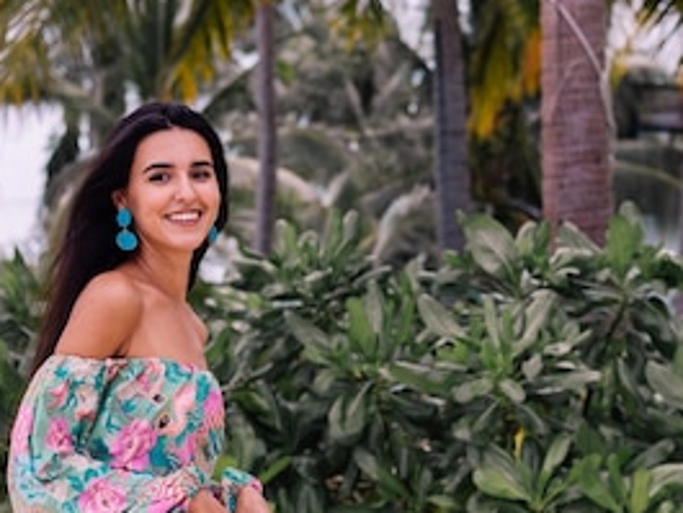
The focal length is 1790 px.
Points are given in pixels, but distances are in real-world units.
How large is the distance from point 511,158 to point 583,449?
1679 cm

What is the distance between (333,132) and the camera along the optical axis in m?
29.9

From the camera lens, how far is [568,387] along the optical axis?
17.0ft

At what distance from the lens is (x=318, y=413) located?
5423 mm

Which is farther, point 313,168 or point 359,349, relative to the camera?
point 313,168

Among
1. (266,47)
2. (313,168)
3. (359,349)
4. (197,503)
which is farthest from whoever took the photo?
(313,168)

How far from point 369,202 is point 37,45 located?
1385cm

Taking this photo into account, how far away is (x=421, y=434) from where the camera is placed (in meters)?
5.45

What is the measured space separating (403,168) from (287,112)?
5337 mm

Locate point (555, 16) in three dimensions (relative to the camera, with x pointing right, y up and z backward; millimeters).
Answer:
(886, 992, -7414)

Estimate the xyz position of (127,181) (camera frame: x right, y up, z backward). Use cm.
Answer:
(-32, 11, -271)

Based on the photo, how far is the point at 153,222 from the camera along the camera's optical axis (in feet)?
8.74

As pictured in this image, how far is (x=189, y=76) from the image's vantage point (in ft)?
47.8

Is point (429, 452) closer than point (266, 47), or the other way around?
point (429, 452)

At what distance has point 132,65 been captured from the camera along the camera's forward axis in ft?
96.9

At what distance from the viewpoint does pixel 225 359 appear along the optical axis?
220 inches

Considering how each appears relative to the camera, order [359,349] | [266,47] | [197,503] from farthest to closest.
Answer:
[266,47] > [359,349] > [197,503]

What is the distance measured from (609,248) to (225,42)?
28.6 ft

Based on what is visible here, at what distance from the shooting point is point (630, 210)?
5493mm

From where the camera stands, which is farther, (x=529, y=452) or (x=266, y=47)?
(x=266, y=47)

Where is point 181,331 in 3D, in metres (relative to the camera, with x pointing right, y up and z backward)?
(-0.24, -0.11, -2.66)

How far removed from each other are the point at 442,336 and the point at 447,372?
9.4 inches

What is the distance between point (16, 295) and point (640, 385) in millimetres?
2126
